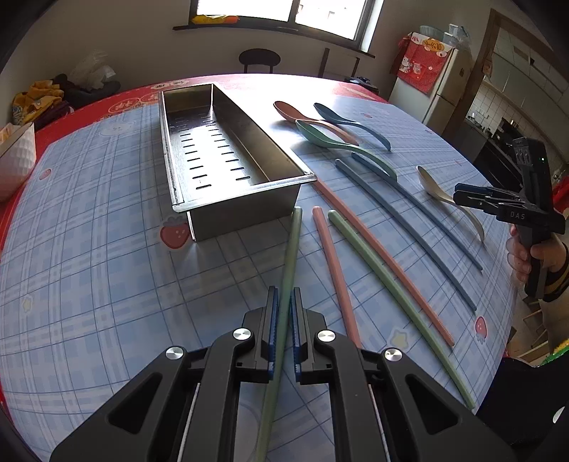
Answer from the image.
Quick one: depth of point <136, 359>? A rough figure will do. Roughly 9 cm from the viewpoint.
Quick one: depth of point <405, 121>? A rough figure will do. Roughly 49 cm from the viewpoint.
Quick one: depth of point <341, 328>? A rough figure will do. Roughly 13 cm from the viewpoint.
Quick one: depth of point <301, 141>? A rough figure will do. Roughly 26 cm from the viewpoint.
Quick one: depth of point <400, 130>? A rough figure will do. Roughly 41 cm from the viewpoint.
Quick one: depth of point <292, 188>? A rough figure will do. Roughly 15 cm from the viewpoint.
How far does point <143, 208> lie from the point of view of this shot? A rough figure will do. Its depth is about 15 cm.
